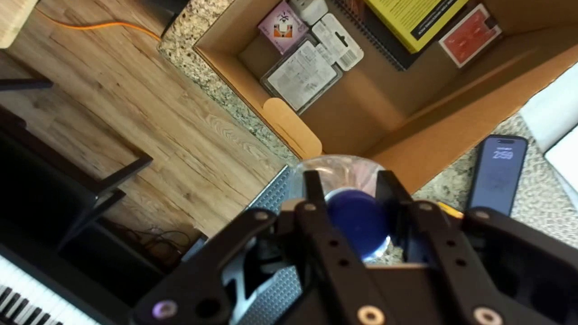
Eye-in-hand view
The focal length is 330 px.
(1) How wide is the red pack located at (469, 35), so I know how far to open the claw? Answer in a sentence.
Solution: In reality, the red pack located at (469, 35) is 6.6 cm wide.
(2) From where this photo was taken, how far away is the speckled counter located at (444, 185)? Answer in a sentence.
Solution: The distance from the camera to the speckled counter located at (444, 185) is 56.7 cm.
(3) Report the point-to-point distance between the small purple carton located at (283, 28) and the speckled counter located at (444, 185). Answer in a sentence.
Solution: The 3D distance between the small purple carton located at (283, 28) and the speckled counter located at (444, 185) comes to 37.9 cm.
(4) Give me the direct distance from the red pack located at (469, 35) to the cardboard box located at (452, 139). Answer in a sentence.
Solution: Going straight from the red pack located at (469, 35) to the cardboard box located at (452, 139) covers 26.0 cm.
(5) How far off is the yellow book located at (412, 23) from the spiral notebook located at (392, 58)? Answer in a sentence.
Solution: Going straight from the spiral notebook located at (392, 58) to the yellow book located at (412, 23) covers 6.8 cm.
